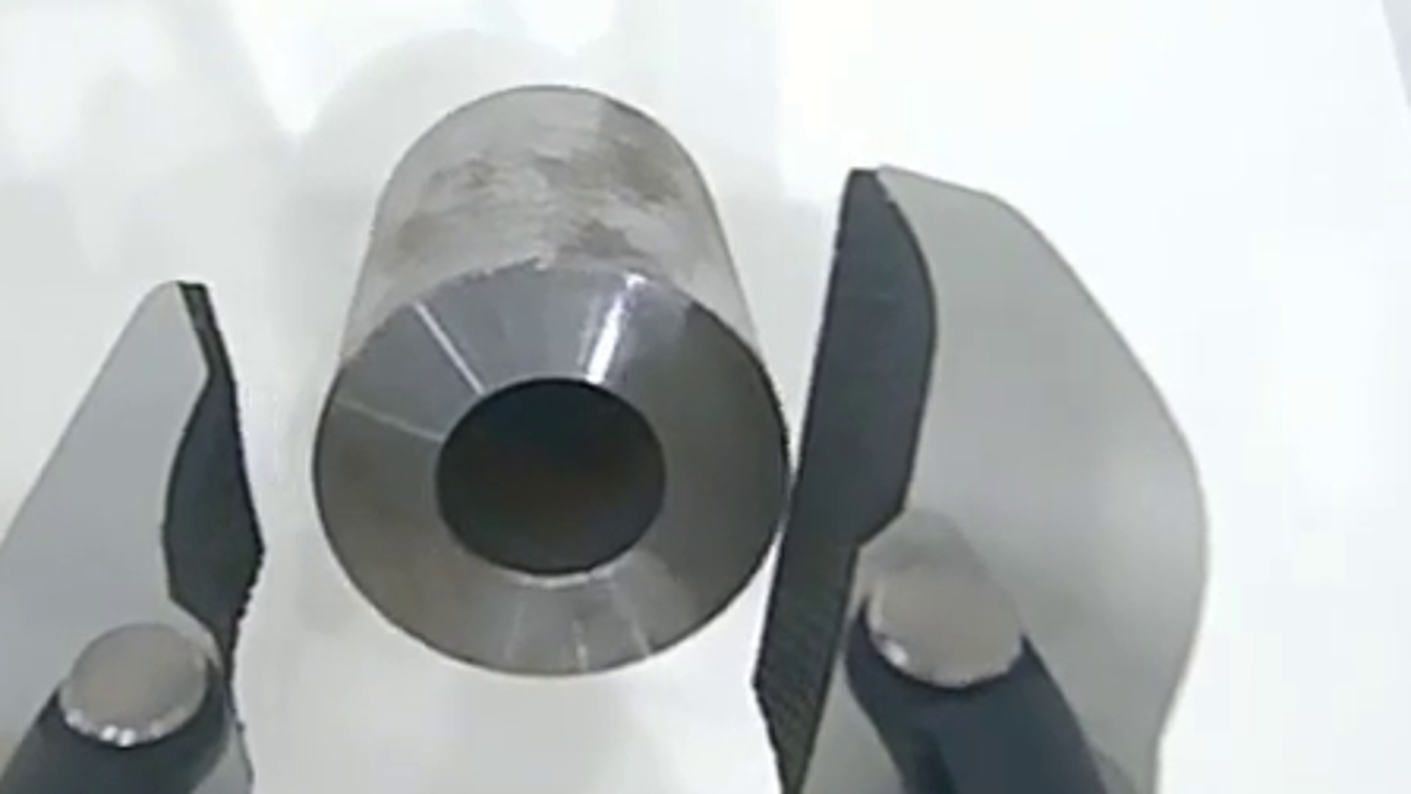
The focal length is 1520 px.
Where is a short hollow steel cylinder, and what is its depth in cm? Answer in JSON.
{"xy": [549, 461], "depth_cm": 11.1}
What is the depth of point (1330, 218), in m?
0.166
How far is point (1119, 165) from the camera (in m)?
0.163
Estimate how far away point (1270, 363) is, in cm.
17.3
